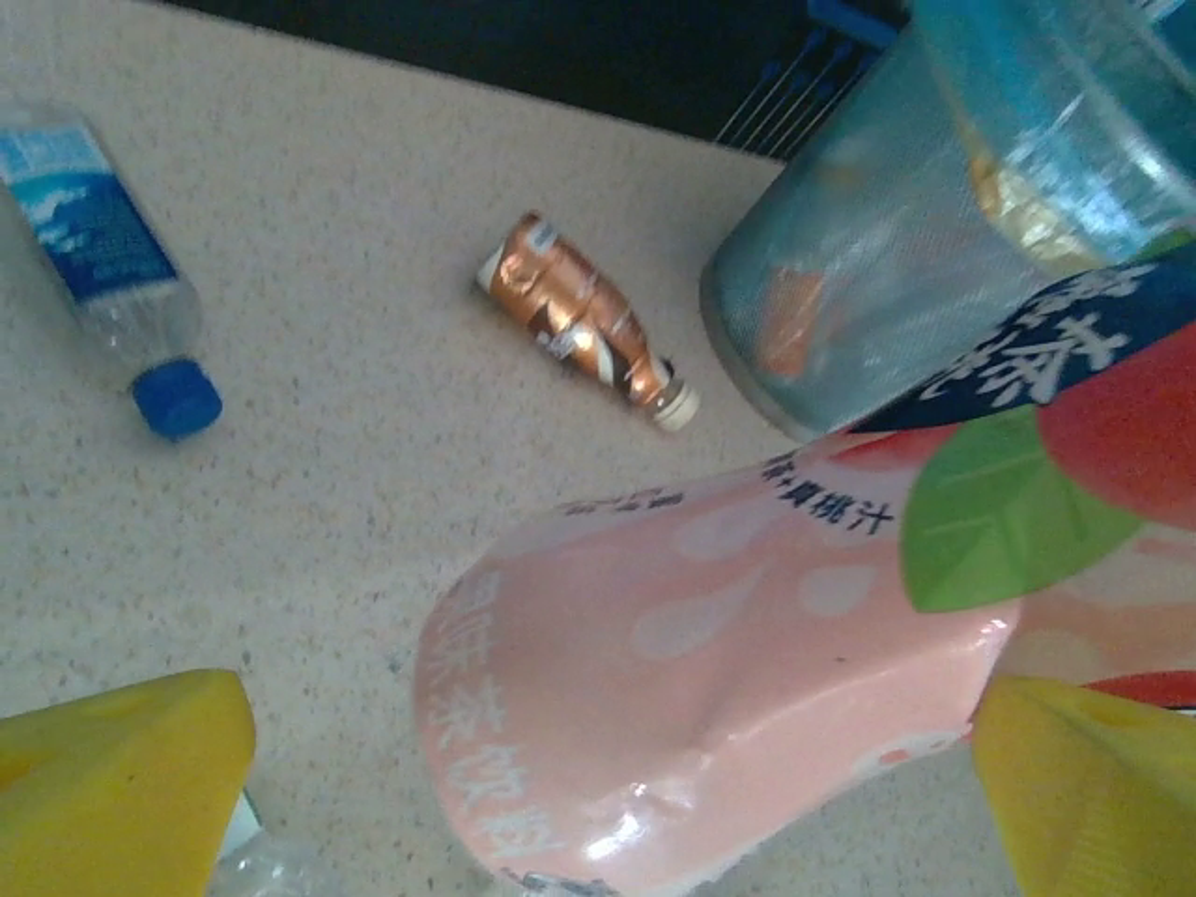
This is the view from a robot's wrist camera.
Q1. If the blue-labelled bottle at (103, 253) stays put and the crushed brown bottle at (580, 322) is nudged so they touch, which way is the crushed brown bottle at (580, 322) nudged, left or right, as the camera sees it?
A: left
B: right
A1. A

Q2. If this photo were printed on thin paper and viewed from the printed side, on which side would the bin at (879, 281) be: left or right?
A: left
B: right
A2. B

Q3. Assuming they are the same real size, which would fill less of this camera's frame, the blue-labelled bottle at (103, 253) or the crushed brown bottle at (580, 322)?
A: the blue-labelled bottle
B: the crushed brown bottle
A3. B

Q4. Would cropping away the left half of the photo leave the part of the bin at (879, 281) in it?
A: no
B: yes
A4. B

Q5. Setting something down next to the blue-labelled bottle at (103, 253) but not between the blue-labelled bottle at (103, 253) and the crushed brown bottle at (580, 322), which side of the blue-labelled bottle at (103, 253) should it go, left or right?
A: right
B: left
A5. B

